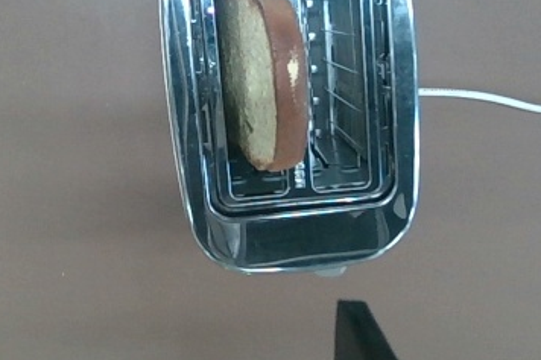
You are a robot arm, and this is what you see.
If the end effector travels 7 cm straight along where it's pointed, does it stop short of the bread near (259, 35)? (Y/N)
Y
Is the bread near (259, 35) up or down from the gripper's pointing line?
It's up in the gripper's frame.
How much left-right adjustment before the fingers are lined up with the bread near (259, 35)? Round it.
Looks like 4 cm right.
